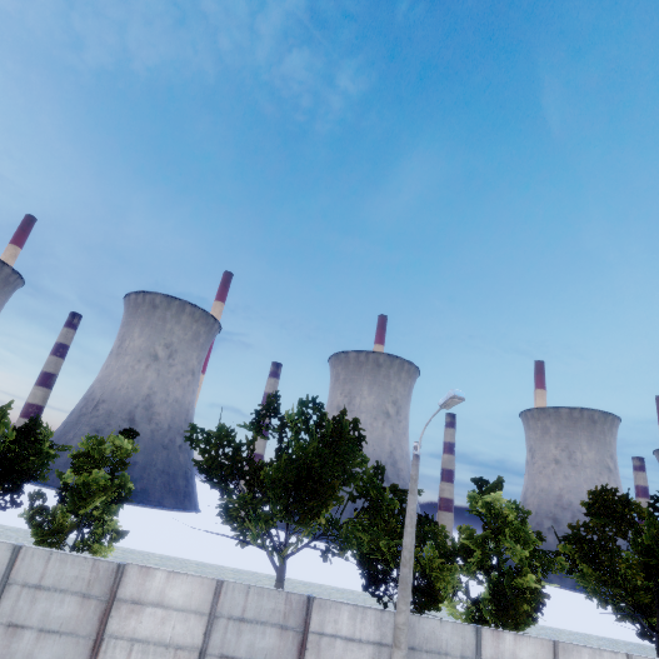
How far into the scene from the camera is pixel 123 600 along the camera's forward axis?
10.9 m

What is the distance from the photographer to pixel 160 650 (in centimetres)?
1069

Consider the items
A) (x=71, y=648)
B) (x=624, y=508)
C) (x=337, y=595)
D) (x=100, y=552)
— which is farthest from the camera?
(x=337, y=595)

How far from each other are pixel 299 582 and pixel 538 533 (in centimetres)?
2480

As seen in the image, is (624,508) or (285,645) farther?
(624,508)

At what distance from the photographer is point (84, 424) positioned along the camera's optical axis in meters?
75.4

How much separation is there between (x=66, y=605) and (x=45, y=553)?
1.55 m

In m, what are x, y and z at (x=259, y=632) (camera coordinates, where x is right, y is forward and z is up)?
(-2.13, 11.52, -9.19)

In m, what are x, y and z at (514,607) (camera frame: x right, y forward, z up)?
(6.59, 14.53, -10.16)

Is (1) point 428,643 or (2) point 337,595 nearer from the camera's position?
(1) point 428,643

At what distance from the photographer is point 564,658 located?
13712 millimetres

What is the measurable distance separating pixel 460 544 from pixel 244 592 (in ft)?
30.9

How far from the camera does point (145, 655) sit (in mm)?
10552

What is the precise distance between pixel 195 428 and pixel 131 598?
22.7ft

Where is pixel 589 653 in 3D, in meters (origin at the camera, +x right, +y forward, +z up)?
(8.87, 14.00, -11.29)

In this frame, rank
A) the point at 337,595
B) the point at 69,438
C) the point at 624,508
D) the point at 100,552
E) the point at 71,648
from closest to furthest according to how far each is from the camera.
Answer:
the point at 71,648 < the point at 100,552 < the point at 624,508 < the point at 337,595 < the point at 69,438

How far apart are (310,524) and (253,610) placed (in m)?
4.52

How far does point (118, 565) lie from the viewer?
1100cm

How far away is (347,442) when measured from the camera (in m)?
18.9

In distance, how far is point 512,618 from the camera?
14156mm

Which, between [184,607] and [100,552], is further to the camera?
[100,552]

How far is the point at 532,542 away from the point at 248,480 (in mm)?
12223

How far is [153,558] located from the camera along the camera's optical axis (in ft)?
100
